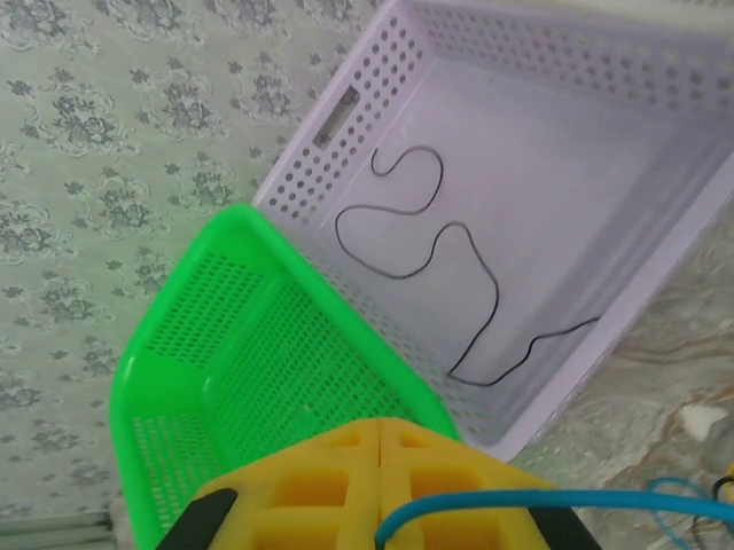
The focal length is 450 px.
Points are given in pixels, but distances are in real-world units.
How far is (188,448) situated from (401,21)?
1.552 feet

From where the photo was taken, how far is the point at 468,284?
1.197 feet

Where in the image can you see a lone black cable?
[497,288]

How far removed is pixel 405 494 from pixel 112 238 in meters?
0.467

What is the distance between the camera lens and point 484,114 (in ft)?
1.341

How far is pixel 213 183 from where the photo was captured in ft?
1.557

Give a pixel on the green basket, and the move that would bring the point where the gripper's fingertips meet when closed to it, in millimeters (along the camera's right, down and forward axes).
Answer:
(242, 367), offset (-145, 66, 405)

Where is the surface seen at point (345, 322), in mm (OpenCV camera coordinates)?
(-18, 32, 303)

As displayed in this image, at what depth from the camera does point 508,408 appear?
314 mm

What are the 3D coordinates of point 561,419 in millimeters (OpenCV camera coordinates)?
(124, 95, 295)

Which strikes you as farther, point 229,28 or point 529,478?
point 229,28

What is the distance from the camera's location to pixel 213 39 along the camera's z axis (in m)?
0.407

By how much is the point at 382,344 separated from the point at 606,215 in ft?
0.603

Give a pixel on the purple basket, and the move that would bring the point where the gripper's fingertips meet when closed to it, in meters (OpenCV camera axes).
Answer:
(677, 241), offset (0.145, -0.052, 0.120)

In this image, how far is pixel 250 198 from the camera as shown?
508mm

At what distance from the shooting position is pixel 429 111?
1.480 feet

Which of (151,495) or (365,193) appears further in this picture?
(365,193)

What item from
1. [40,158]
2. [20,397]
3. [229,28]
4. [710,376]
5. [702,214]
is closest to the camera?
[702,214]

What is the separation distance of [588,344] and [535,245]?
0.134 m

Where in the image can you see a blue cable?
[551,500]

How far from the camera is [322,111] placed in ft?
1.423
